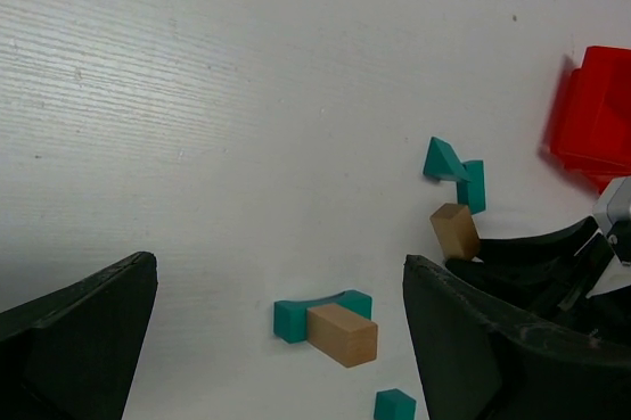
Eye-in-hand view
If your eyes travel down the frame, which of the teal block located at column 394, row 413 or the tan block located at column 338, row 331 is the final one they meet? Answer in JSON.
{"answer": "the teal block"}
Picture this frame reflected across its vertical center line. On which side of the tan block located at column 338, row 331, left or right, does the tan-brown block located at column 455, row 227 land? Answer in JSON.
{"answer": "left"}
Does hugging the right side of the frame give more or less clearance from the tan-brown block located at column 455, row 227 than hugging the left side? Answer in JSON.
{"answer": "less"}
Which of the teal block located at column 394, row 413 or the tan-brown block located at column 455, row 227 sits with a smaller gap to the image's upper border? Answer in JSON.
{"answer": "the tan-brown block"}
